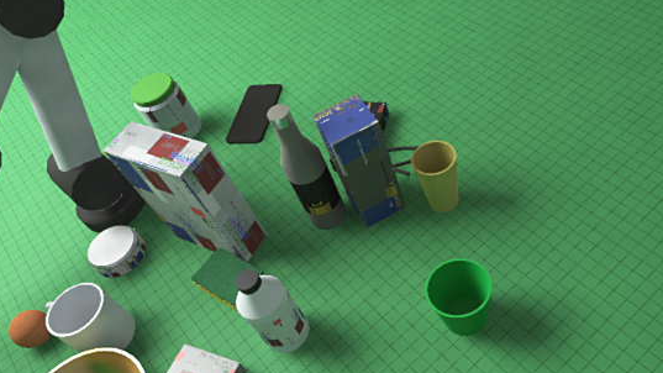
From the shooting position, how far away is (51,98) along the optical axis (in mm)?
962

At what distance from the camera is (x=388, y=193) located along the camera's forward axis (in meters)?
0.926

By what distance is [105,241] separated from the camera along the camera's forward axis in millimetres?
1057

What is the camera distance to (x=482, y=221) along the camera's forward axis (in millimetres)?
905

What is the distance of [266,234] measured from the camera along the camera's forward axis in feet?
3.310

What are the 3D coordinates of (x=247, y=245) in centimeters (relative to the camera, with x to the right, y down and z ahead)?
(-12.7, 9.1, 97.7)

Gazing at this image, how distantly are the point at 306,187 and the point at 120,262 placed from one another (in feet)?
1.117

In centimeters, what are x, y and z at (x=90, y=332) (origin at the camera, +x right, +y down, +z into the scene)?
(-32.9, 20.3, 89.9)

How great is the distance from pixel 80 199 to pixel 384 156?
50.8 centimetres

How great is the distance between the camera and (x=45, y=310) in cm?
104.8

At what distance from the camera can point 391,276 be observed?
0.893m

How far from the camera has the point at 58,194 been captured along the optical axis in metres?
1.223

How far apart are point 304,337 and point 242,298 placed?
0.126 m

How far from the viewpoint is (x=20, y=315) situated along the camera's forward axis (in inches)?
38.53

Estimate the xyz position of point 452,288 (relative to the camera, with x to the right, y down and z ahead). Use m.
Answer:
(0.164, 0.138, 0.818)
